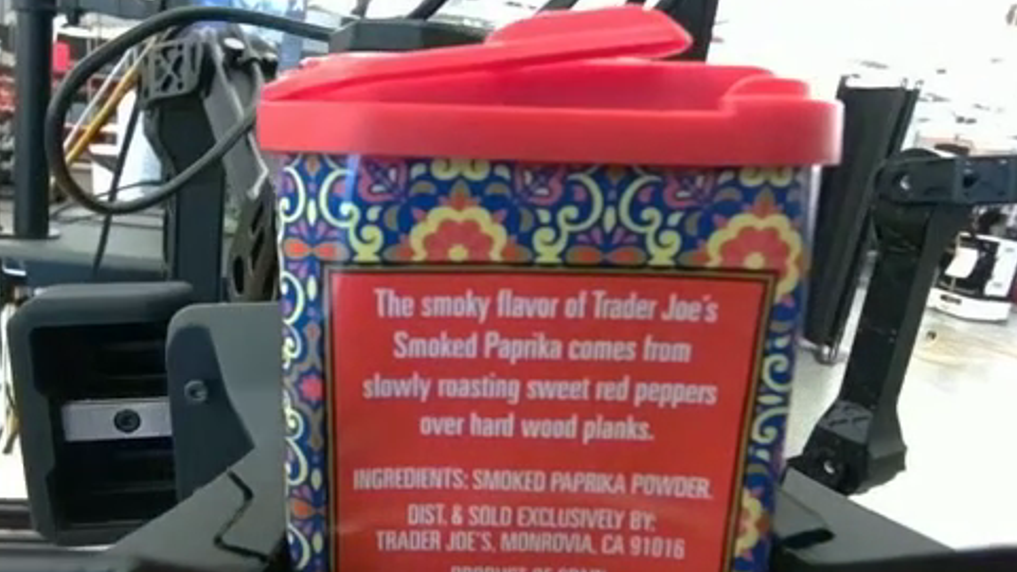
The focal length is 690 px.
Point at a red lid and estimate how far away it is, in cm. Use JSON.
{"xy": [556, 94], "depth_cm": 5.4}
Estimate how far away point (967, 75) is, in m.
4.288
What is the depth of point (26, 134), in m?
1.001
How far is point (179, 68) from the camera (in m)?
0.425
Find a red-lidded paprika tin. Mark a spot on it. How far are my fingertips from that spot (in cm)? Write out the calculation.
Where the fingertips would meet: at (483, 412), depth ≈ 11.0 cm
Red-lidded paprika tin: at (543, 187), depth ≈ 5.2 cm
Ahead = object depth - fingertip depth = 5.2 - 11.0 = -5.8 cm
Right of the fingertips ≈ -0.1 cm
Down from the fingertips ≈ -2.7 cm
Straight-line distance = √(ahead² + right² + down²) = √((-5.8)² + (-0.1)² + (-2.7)²) = 6.4 cm
